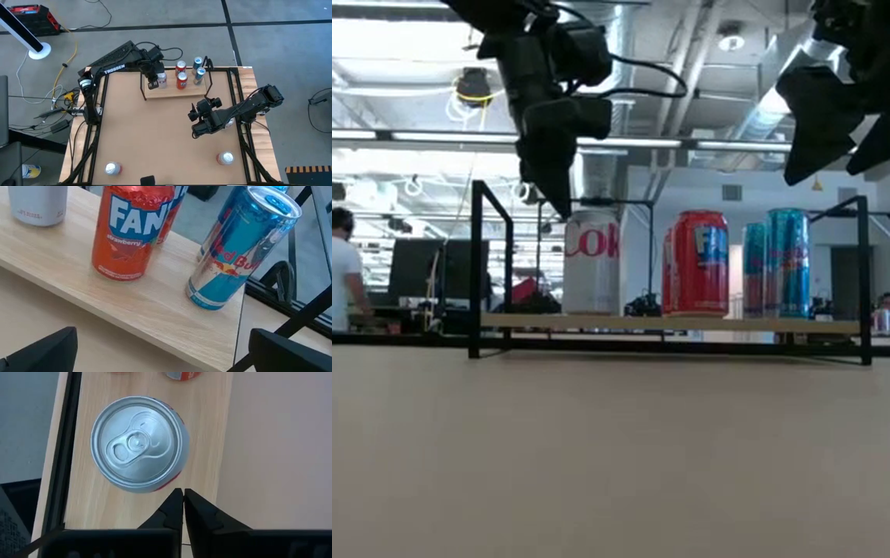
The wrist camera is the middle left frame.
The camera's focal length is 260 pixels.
Query: How far is the blue-and-silver Red Bull can near (239, 245) from where the fingertips are? Round it.
Result: approx 17 centimetres
Query: How far above or below the gripper's pointing line is the orange-red Fanta strawberry can near (128, 218) in the wrist camera image? Round it.
Result: Estimate: 4 centimetres up.
Query: Say whether the orange-red Fanta strawberry can near (128, 218) is left of the gripper. (Y/N)
Result: Y.
Query: Project the fingertip-to-orange-red Fanta strawberry can near (128, 218) vector onto the approach axis: how long is it? Round it.
Result: 14 centimetres ahead.
